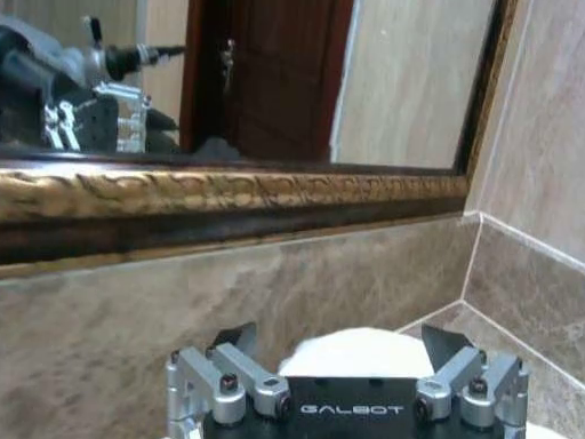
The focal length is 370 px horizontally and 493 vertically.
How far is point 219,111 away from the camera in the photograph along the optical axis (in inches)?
49.68

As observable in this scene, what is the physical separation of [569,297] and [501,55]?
10.58 inches

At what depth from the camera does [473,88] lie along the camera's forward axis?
1.603 feet

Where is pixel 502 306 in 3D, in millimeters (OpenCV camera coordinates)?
(324, 102, 558)

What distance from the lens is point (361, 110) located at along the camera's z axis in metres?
0.787

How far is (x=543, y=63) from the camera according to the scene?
529 mm

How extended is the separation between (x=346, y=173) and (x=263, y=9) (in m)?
0.841

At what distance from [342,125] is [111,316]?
0.642 meters

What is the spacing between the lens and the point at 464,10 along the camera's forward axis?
626mm

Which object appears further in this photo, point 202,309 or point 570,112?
point 570,112

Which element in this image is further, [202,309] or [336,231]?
[336,231]

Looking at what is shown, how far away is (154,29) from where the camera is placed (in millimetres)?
1436

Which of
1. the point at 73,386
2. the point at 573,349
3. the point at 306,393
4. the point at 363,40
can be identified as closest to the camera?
the point at 306,393

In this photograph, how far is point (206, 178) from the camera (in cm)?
28.7

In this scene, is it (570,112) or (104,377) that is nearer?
(104,377)

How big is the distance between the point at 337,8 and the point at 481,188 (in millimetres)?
473

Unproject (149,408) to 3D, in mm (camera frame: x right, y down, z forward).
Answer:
(-110, 109, 297)

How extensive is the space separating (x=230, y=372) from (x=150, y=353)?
0.168 m

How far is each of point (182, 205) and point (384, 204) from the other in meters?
0.226

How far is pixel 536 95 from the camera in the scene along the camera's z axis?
21.06 inches

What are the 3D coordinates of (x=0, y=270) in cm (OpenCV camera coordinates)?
(-16.4, 2.1, 22.3)

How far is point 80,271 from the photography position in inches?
9.78

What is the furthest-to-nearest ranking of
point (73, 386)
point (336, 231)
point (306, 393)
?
point (336, 231), point (73, 386), point (306, 393)
